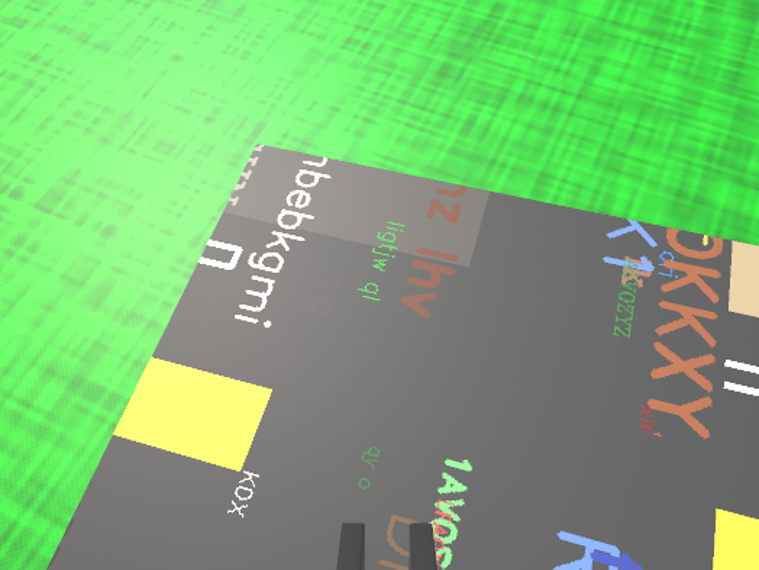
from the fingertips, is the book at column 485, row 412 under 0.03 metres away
No

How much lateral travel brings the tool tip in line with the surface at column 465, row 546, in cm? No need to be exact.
Right 2 centimetres

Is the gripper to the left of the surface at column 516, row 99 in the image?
Yes

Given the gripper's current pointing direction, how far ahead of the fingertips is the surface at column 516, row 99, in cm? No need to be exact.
13 centimetres

